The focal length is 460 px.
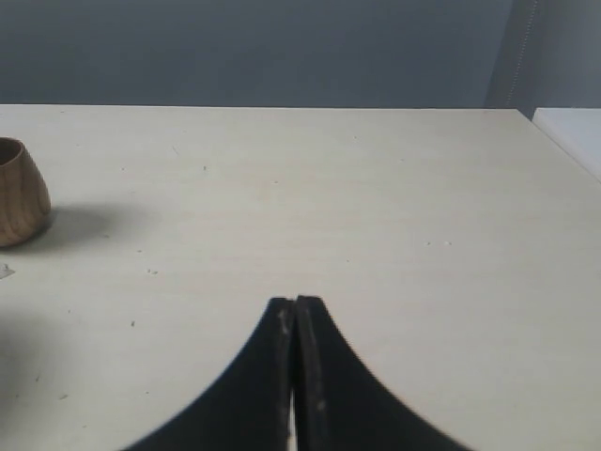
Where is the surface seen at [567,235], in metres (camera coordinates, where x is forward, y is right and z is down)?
(0.437, 0.251, 0.027)

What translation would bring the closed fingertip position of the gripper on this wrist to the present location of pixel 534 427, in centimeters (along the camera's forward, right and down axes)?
(16.1, 14.3, 10.1)

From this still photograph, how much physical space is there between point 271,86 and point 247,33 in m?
0.100

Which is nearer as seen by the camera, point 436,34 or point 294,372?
point 294,372

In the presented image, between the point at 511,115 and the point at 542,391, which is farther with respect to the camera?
the point at 511,115

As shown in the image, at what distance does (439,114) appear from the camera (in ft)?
2.189

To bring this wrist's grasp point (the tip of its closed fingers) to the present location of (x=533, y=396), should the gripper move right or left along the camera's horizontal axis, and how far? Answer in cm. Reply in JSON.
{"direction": "right", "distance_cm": 15.1}

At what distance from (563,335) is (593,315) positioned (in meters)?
0.038

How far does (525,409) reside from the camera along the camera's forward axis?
0.956 feet

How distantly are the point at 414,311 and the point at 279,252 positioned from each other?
125 millimetres

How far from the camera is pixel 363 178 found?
1.686ft

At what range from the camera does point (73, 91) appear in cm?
81.1

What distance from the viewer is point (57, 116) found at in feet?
2.062

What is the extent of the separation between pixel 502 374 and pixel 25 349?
12.68 inches

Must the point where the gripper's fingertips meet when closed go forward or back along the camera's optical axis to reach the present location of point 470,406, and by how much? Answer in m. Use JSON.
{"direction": "forward", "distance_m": 0.171}

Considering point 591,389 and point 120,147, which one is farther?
point 120,147

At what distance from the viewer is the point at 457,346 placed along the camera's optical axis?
1.082 ft

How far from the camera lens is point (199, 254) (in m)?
0.404

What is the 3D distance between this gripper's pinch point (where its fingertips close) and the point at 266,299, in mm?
246

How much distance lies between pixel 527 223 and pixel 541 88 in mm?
464

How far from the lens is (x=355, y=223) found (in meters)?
0.447

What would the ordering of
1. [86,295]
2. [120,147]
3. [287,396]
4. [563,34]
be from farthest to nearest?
[563,34] > [120,147] > [86,295] > [287,396]

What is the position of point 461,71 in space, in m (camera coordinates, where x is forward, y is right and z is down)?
(0.843, 0.294, -0.243)

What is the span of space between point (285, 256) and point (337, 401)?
0.333 metres

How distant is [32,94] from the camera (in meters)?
0.810

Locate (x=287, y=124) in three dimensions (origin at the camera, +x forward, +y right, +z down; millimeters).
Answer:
(626, -15, -111)

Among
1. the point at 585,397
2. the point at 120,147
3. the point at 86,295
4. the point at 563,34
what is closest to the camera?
the point at 585,397
